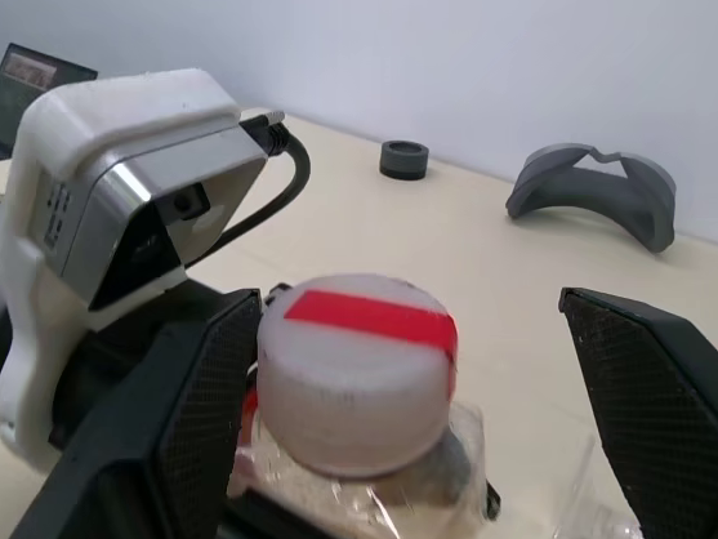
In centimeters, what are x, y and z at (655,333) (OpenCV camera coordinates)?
(4.4, 0.9, 7.5)

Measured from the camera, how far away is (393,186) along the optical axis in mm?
657

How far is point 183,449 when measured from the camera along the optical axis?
64mm

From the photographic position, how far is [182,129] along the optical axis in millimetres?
113

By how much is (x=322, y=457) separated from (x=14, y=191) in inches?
3.35

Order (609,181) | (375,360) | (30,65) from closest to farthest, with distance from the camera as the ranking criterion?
(375,360) < (609,181) < (30,65)

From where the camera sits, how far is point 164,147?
108 mm

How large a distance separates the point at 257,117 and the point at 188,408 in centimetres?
9.3

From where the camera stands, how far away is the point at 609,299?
9.0cm

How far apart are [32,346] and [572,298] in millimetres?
132

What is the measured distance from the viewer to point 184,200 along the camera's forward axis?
0.114 metres

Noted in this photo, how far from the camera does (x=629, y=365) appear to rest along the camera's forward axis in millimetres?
80

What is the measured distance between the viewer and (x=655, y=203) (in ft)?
1.753

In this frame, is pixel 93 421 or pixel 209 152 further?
pixel 209 152

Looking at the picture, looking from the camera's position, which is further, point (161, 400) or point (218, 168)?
point (218, 168)

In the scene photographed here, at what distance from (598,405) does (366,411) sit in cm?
4.2

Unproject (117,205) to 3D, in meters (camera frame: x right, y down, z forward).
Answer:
(-0.048, -0.013, 0.100)

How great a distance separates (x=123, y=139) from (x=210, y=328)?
48 millimetres

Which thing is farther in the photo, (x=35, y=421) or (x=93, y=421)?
(x=35, y=421)

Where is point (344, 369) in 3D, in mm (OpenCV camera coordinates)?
(-3, 18, 94)

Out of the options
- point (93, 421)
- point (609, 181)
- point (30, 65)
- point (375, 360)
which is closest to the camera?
point (93, 421)

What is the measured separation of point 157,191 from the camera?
4.04 inches
